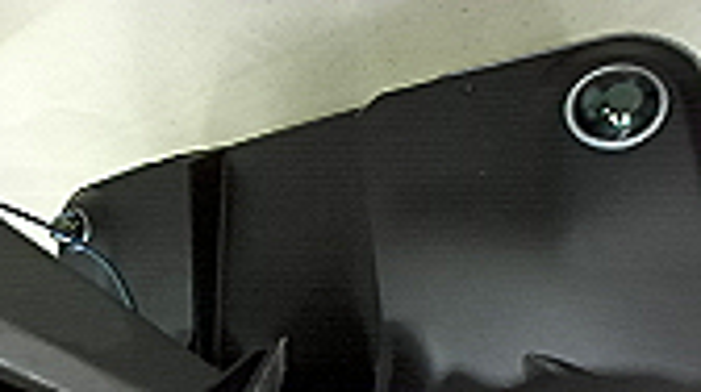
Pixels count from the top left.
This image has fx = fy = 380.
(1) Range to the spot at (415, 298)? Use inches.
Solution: Somewhere near 10.9 in.
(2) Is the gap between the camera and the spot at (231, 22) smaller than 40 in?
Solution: Yes
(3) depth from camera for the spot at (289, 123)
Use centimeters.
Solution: I'd say 65.5 cm.
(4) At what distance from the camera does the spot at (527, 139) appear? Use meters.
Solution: Depth: 0.261 m.
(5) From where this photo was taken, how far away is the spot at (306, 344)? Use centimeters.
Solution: I'd estimate 34.1 cm.
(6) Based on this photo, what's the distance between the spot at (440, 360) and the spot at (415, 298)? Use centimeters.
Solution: Roughly 4.6 cm in a straight line.
